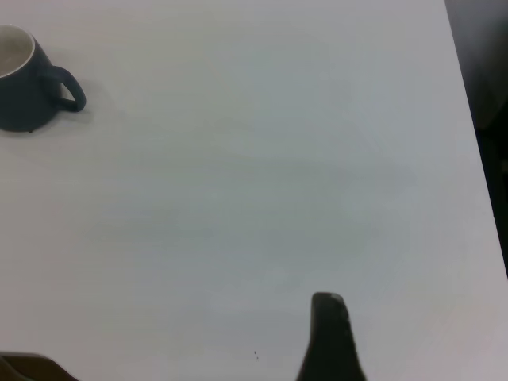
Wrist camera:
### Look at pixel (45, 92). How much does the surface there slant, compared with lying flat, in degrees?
84 deg

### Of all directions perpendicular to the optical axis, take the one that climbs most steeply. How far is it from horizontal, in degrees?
27 deg

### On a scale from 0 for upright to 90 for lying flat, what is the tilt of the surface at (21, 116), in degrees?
5 deg

